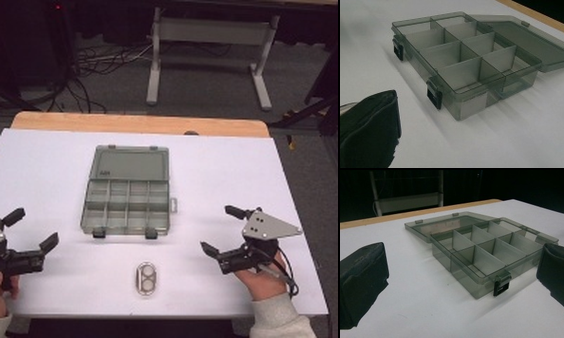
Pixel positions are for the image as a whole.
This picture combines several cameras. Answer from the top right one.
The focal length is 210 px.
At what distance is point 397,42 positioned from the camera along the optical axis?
30.6cm

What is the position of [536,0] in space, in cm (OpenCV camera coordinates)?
(61.2, -60.5, 141.4)

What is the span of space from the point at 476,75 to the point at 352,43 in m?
0.223

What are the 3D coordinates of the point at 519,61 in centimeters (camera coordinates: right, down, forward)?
(9.7, -3.3, 28.6)

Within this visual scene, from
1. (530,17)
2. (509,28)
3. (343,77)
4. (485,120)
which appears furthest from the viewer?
(530,17)

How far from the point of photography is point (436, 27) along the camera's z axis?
1.123ft

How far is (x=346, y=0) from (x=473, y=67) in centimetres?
41.0

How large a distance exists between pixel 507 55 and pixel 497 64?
0.019m

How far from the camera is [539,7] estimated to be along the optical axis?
1.426 m

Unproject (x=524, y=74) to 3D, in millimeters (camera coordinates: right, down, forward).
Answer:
(88, -11, 239)

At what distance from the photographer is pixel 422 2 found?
1.751 feet

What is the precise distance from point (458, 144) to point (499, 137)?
44 mm

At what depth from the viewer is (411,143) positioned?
21.1cm

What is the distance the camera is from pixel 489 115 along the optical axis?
23.9 cm

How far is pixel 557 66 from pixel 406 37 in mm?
222

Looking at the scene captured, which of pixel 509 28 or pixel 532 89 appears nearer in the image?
pixel 532 89

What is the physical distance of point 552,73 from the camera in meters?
0.306

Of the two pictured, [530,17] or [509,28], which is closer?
[509,28]

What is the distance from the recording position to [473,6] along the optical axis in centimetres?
53.2

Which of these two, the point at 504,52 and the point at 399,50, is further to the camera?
the point at 399,50

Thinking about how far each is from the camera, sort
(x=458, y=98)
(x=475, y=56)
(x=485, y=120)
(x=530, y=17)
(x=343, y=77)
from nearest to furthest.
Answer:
(x=458, y=98), (x=485, y=120), (x=475, y=56), (x=343, y=77), (x=530, y=17)

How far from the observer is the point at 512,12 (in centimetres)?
50.4

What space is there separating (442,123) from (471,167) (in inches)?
2.31
